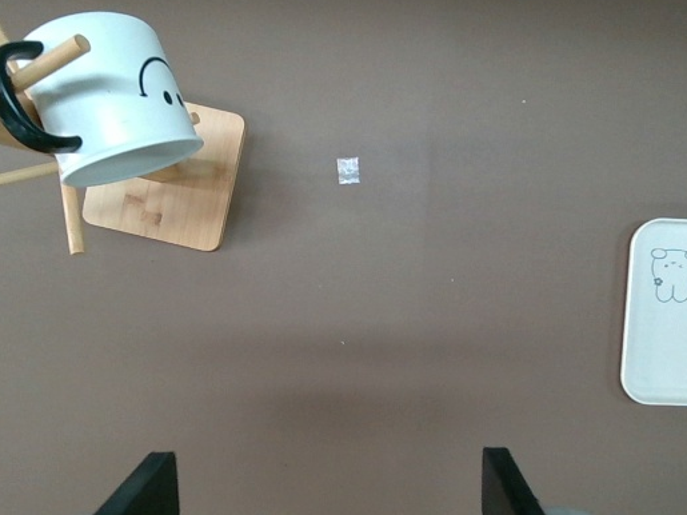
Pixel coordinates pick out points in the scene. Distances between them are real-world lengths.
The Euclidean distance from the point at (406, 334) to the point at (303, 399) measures fourteen centimetres.
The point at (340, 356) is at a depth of sixty-one centimetres.
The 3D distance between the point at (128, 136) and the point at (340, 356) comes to thirty-seven centimetres.
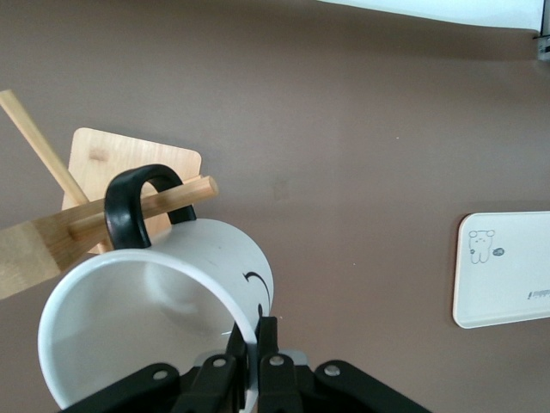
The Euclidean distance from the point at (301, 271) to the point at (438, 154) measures thirty-one centimetres.
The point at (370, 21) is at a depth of fifty-two centimetres.
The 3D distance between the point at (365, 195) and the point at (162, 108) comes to thirty-four centimetres.
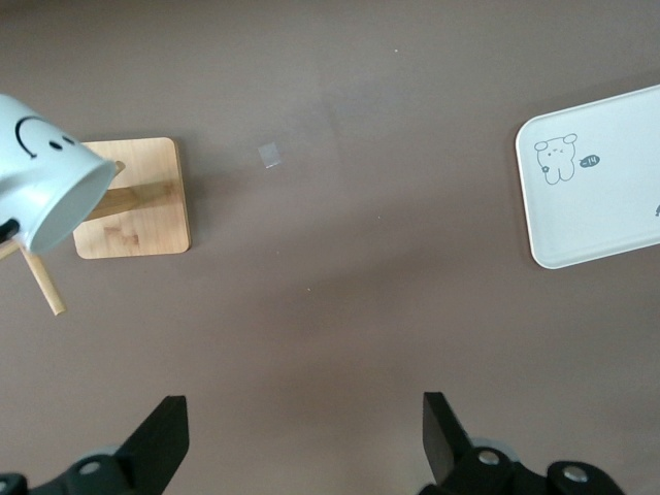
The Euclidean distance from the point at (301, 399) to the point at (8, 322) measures forty-six centimetres.
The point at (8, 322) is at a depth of sixty centimetres.
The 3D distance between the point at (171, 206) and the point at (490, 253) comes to forty-six centimetres.
